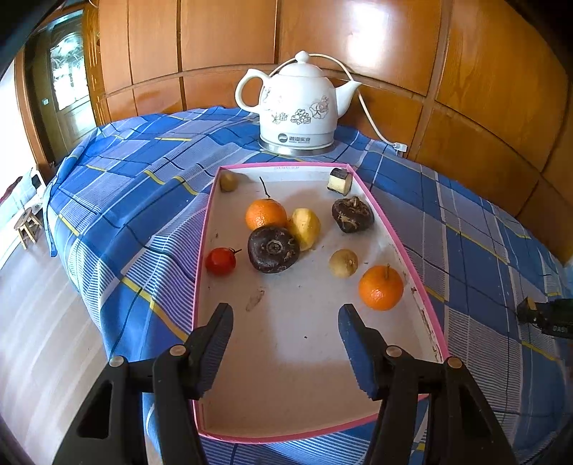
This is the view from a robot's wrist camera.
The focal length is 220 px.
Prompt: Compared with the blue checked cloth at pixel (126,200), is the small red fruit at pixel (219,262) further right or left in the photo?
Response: right

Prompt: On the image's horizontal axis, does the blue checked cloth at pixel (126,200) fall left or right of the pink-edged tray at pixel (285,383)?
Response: left

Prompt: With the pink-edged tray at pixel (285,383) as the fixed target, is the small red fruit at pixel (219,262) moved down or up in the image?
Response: down

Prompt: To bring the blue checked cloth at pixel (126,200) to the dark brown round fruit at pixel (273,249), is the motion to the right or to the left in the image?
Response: right

